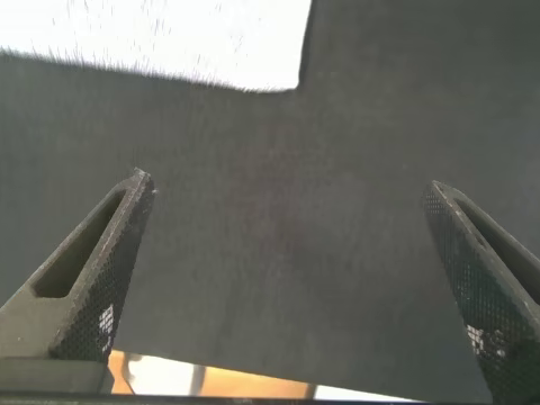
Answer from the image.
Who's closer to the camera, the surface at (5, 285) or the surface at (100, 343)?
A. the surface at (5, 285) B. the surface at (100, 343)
B
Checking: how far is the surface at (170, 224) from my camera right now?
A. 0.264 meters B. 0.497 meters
A
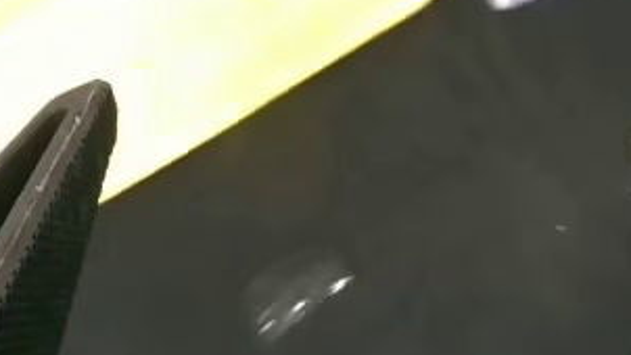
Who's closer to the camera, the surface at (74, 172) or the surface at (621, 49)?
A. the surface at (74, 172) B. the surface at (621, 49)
A
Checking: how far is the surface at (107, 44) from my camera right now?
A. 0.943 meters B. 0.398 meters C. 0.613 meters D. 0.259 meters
B
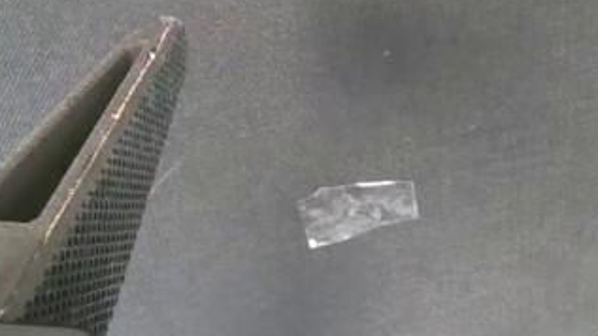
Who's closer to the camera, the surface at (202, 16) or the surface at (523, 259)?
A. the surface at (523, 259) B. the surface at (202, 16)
B
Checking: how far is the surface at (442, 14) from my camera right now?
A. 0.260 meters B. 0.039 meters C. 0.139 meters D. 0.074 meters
A
